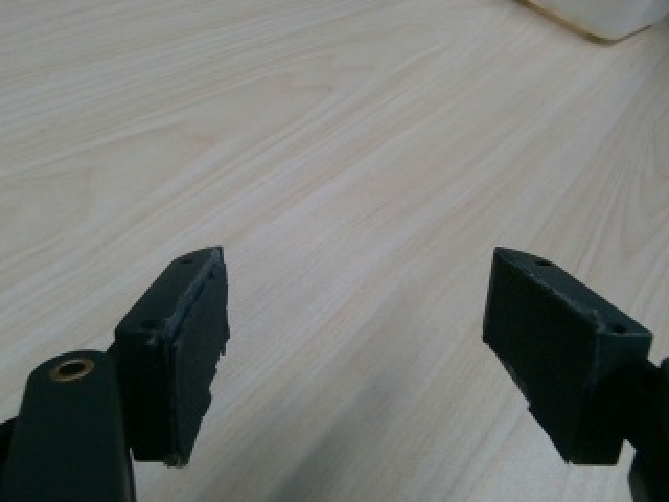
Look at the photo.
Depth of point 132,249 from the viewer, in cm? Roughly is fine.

16

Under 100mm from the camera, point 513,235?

no

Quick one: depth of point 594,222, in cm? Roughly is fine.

22

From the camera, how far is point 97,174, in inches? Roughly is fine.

7

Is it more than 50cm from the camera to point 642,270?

no

